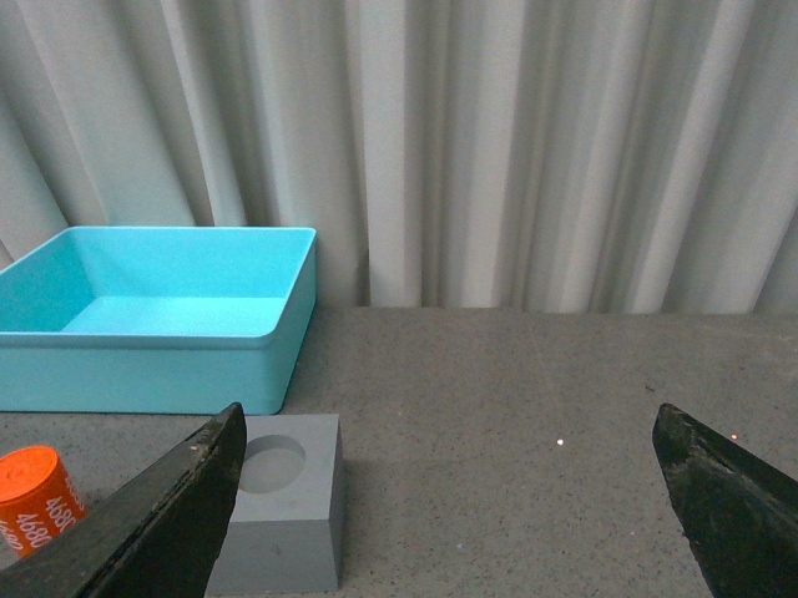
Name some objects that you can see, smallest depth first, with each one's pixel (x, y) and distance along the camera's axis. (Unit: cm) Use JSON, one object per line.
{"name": "gray block", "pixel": [284, 533], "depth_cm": 29.7}
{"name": "gray curtain", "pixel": [572, 156], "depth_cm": 57.1}
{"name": "teal plastic bin", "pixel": [94, 319], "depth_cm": 61.5}

